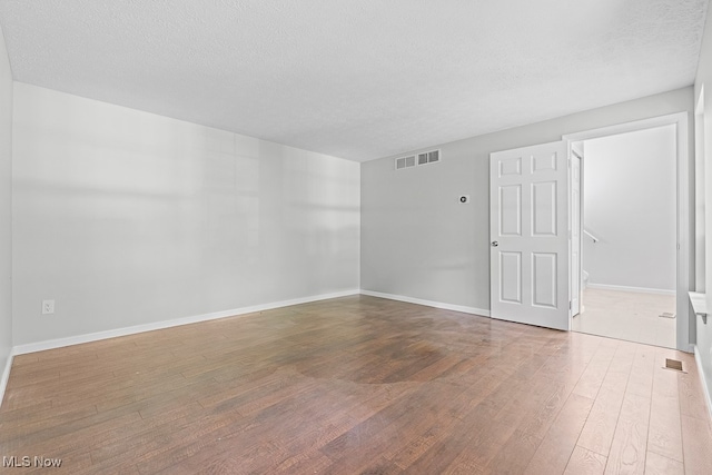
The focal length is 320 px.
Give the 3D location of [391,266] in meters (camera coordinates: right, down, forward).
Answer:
(0.60, 0.49, 5.51)

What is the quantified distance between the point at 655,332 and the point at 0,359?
19.0 ft

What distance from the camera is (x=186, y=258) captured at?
3893 millimetres

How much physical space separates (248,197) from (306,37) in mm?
2643

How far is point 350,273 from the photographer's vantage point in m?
5.91

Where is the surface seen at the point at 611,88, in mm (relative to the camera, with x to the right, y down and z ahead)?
(2361, -1379, 3002)

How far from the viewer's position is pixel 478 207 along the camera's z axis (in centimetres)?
441

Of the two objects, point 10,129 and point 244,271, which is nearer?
point 10,129

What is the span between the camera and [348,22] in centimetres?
209

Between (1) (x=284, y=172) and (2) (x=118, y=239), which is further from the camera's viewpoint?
(1) (x=284, y=172)

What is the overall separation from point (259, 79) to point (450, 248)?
130 inches

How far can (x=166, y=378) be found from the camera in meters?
2.39

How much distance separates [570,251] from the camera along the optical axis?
11.9 ft

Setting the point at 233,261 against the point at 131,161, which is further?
the point at 233,261

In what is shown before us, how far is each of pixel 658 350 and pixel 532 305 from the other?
113 cm

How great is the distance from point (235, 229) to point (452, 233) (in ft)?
9.94

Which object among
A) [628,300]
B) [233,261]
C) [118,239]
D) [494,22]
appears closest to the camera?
[494,22]

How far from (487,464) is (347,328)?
2.34 metres

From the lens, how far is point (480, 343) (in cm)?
319

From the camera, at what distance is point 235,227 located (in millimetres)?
4344

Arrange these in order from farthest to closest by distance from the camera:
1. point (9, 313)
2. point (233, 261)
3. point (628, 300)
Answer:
point (628, 300) > point (233, 261) > point (9, 313)

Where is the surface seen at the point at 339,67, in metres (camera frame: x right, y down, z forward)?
(-0.13, -1.39, 2.64)

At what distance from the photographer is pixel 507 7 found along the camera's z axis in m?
1.95
